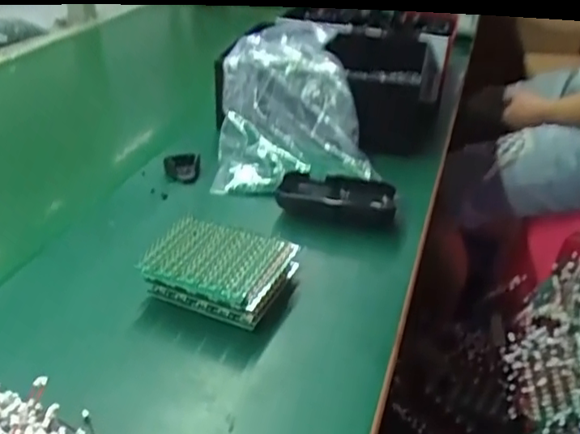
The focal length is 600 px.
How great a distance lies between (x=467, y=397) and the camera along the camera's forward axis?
2.621ft

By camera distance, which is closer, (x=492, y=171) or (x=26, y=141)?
(x=492, y=171)

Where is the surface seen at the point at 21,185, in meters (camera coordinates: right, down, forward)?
(-0.628, -0.073, 1.401)

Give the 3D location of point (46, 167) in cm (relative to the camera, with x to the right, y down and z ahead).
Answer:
(-56.0, -11.5, 137.8)

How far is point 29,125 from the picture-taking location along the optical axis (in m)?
1.28

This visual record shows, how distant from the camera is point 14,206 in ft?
4.73

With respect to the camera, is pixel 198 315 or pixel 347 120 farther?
pixel 347 120

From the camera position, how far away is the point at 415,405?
0.86 m

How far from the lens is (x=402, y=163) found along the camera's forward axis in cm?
74.3

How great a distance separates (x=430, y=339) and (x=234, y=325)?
58.6 centimetres

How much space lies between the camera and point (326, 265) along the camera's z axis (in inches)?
20.12

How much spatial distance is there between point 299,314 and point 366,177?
0.21 metres

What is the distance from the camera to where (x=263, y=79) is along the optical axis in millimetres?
659

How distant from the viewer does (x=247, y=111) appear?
68.4 centimetres

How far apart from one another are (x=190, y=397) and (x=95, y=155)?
110.4cm

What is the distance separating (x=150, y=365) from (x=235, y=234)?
4.70 inches

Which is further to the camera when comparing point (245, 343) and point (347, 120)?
point (347, 120)

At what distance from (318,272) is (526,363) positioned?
412 millimetres

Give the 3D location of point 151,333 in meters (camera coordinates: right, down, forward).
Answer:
(-0.106, 0.088, 0.455)

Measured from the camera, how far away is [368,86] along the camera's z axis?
2.747 feet

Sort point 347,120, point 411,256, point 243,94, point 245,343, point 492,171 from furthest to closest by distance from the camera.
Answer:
1. point 492,171
2. point 243,94
3. point 347,120
4. point 411,256
5. point 245,343

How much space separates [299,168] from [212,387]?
0.917 ft

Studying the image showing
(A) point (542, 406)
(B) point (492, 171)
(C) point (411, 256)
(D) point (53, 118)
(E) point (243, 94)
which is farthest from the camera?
(D) point (53, 118)
